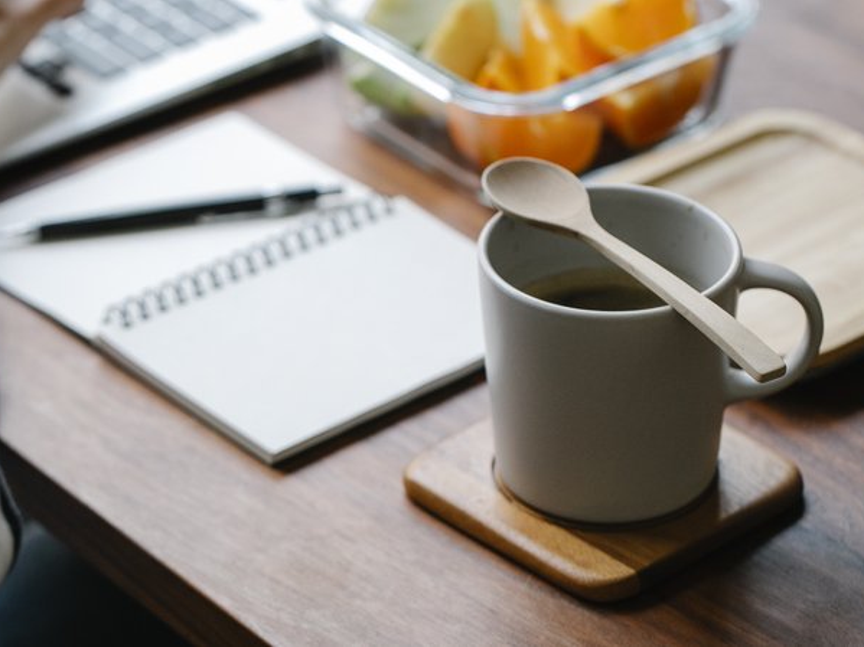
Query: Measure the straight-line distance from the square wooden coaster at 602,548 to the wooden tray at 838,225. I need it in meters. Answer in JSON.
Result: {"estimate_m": 0.193}
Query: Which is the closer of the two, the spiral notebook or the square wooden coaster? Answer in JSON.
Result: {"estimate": "square wooden coaster"}
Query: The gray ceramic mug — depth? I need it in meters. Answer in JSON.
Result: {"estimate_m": 0.732}
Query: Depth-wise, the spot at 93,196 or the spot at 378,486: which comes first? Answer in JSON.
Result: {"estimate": "spot at 378,486"}
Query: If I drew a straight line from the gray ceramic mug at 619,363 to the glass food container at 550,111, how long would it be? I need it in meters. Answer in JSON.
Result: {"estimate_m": 0.204}
